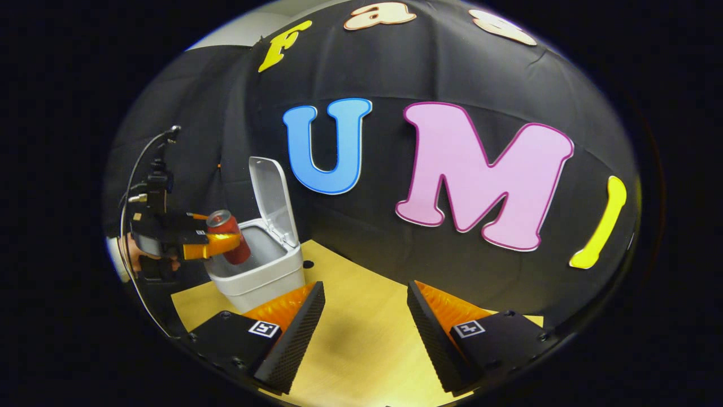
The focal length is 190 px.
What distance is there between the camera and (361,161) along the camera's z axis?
1.508 ft

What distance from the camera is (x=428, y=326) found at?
0.261 ft

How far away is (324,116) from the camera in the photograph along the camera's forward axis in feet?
1.47

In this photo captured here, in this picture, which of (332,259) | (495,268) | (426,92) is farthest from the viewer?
(332,259)

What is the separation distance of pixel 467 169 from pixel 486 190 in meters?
0.06

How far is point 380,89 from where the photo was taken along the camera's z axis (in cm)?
34.0

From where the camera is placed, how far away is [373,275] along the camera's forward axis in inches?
27.85

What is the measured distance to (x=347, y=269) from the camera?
0.74 metres

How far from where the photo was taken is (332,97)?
1.348 feet

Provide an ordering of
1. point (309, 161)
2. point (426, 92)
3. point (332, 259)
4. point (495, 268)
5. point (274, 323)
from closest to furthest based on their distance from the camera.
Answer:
point (274, 323) → point (426, 92) → point (495, 268) → point (309, 161) → point (332, 259)

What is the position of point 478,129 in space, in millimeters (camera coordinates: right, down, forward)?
(223, -176, 268)

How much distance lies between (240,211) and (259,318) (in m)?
0.94

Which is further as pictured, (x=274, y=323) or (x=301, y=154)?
(x=301, y=154)

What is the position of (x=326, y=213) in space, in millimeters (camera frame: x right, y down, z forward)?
(-145, 20, 672)

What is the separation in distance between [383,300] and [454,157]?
0.58 m

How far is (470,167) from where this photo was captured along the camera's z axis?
0.31 metres

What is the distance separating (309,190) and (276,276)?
1.357 feet

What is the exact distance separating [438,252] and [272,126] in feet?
2.60

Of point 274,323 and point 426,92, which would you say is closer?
point 274,323

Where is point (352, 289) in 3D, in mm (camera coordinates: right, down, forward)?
(-46, 359, 646)

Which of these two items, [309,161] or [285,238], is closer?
[285,238]

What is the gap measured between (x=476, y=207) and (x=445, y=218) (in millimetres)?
83

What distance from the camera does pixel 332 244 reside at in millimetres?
777
